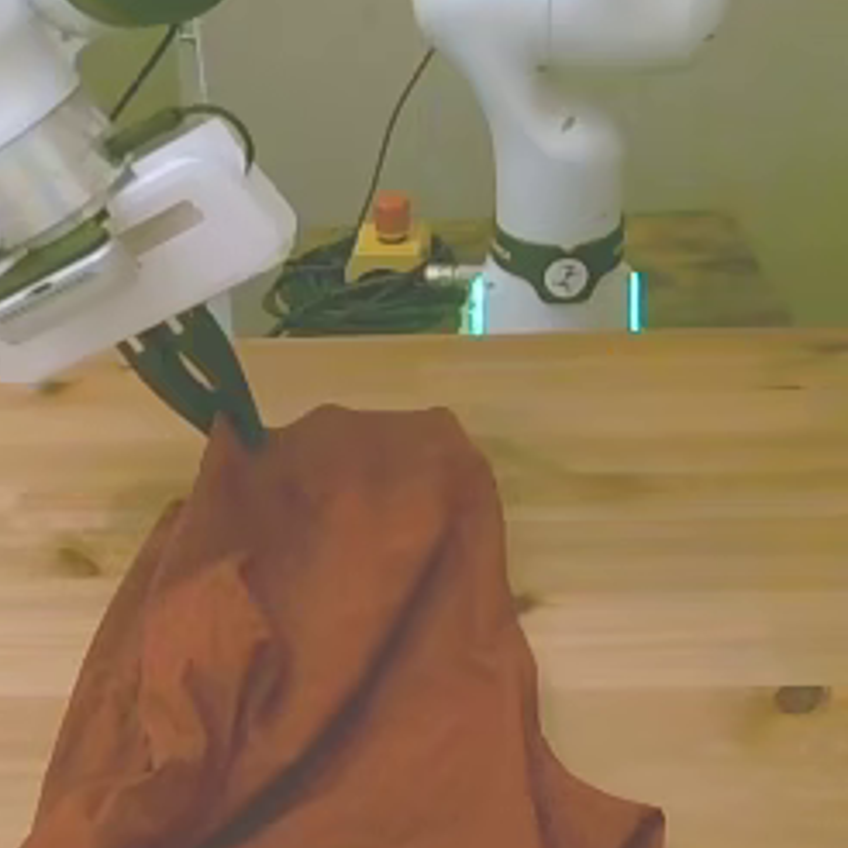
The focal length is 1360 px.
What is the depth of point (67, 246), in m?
0.70
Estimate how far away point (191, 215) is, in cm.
69.5
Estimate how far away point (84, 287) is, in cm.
72.8
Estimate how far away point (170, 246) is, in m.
0.70
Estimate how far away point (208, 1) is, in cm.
62.9
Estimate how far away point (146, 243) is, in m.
0.71
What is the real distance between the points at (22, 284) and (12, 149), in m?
0.10
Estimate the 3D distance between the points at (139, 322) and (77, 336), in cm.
3.8
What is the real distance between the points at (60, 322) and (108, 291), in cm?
3.7
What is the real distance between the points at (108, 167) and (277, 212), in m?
0.09
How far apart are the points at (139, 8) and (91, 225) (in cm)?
12.4
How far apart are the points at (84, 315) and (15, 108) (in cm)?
12.4
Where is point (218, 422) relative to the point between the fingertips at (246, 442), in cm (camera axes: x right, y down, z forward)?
-1.5, -1.2, -1.2
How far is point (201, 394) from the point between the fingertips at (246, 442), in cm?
4.1
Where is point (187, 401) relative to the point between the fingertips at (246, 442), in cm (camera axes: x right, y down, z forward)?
-3.1, -2.4, -2.4
